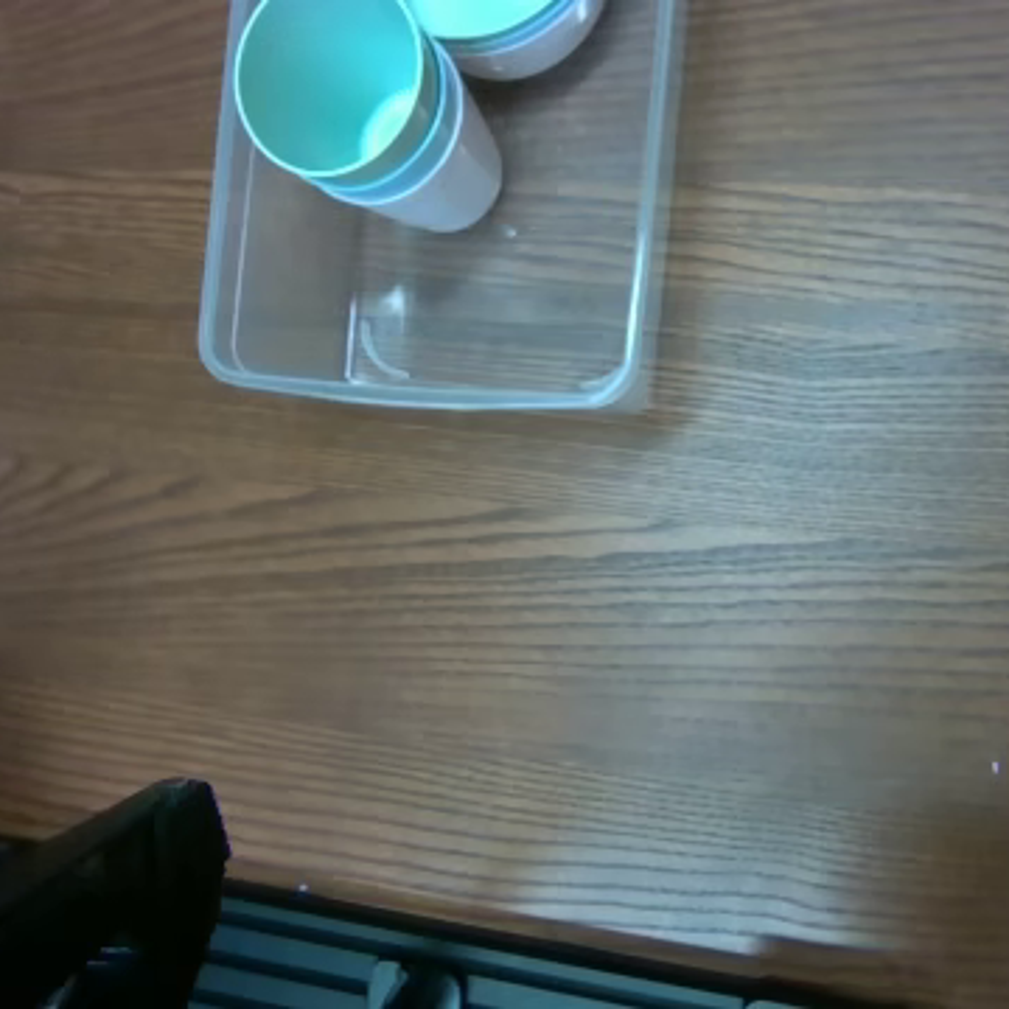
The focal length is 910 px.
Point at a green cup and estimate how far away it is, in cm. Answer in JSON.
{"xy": [332, 74], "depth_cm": 36.9}
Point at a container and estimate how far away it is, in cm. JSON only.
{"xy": [376, 312], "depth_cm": 46.3}
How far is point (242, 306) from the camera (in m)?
0.385
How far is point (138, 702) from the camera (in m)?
0.480
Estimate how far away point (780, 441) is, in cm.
42.2
